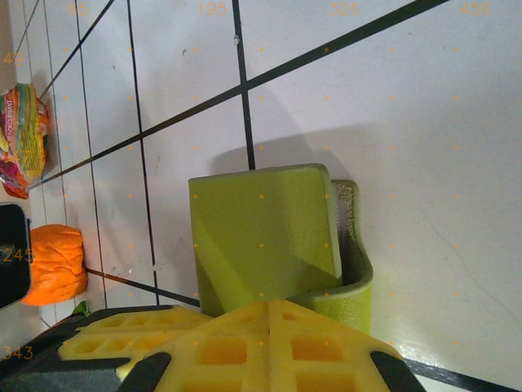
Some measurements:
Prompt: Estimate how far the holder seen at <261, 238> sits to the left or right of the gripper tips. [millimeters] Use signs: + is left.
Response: +2

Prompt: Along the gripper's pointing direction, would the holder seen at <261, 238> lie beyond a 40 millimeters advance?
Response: nope

